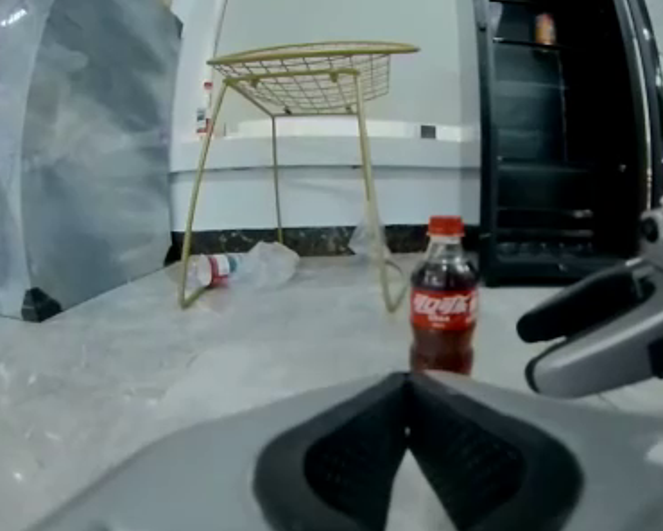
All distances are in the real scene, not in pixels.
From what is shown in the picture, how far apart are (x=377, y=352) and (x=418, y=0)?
1.429 meters

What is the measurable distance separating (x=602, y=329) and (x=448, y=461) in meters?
0.102

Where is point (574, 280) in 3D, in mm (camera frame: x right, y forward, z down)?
(494, 415, 45)

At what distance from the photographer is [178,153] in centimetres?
83.5

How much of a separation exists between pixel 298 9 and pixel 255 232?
970 mm

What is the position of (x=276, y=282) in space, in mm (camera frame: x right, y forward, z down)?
(-110, 554, 34)

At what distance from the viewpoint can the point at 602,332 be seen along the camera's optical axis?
8.7cm

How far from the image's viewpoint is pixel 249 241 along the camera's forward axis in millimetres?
897

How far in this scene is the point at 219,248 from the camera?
902mm

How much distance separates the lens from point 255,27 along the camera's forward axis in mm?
918

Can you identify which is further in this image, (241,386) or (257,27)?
(257,27)

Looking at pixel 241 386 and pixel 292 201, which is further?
pixel 292 201

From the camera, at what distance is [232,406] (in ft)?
0.769

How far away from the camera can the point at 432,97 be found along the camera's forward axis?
3.110 ft

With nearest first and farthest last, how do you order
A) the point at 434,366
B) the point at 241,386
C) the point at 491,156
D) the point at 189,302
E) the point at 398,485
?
1. the point at 398,485
2. the point at 434,366
3. the point at 241,386
4. the point at 491,156
5. the point at 189,302

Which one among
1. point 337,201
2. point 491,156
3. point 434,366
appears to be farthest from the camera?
point 337,201

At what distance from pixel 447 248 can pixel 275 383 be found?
0.210 meters

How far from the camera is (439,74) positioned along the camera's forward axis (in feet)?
3.023

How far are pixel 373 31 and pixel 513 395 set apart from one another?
4.350 feet

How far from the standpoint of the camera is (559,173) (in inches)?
19.22

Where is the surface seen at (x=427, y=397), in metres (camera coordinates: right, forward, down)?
(0.031, 0.084, 0.046)

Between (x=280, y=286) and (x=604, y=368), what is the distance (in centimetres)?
56.5

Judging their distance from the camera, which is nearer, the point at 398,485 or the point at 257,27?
the point at 398,485
